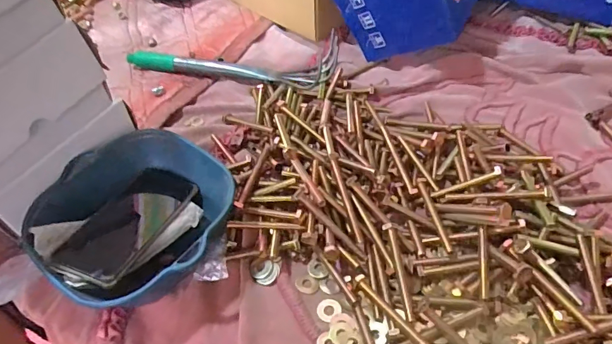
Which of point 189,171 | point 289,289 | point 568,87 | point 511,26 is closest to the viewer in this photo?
point 289,289

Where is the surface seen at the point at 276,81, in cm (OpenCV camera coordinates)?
(-4.6, -14.0, 67.6)

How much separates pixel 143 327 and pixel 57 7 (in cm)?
32.0

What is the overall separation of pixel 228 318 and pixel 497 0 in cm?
70.9

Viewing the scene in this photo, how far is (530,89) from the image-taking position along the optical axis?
64.6 cm

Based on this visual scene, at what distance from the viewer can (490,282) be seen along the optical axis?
435 millimetres

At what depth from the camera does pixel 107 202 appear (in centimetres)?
49.3

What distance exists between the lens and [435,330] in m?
0.410

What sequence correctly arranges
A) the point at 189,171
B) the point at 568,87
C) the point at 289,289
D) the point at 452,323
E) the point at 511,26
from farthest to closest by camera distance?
the point at 511,26 → the point at 568,87 → the point at 189,171 → the point at 289,289 → the point at 452,323

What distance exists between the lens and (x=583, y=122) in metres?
0.591

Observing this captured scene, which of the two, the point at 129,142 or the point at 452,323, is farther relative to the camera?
the point at 129,142

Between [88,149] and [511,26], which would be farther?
[511,26]

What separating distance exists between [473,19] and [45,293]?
770 millimetres

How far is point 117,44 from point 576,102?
730 mm

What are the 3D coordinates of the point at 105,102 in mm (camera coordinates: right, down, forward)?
(-227, -79, 495)

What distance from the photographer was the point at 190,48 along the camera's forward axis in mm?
748

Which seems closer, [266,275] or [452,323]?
[452,323]

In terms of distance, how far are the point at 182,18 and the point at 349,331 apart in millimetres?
646

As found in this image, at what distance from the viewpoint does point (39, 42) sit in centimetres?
41.1

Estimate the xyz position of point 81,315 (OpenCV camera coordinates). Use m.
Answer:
(-0.234, 0.149, 0.454)

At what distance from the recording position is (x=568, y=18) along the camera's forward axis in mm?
745

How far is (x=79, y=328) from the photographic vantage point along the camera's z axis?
45.1 centimetres

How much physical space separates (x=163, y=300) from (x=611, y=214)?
51.1 cm
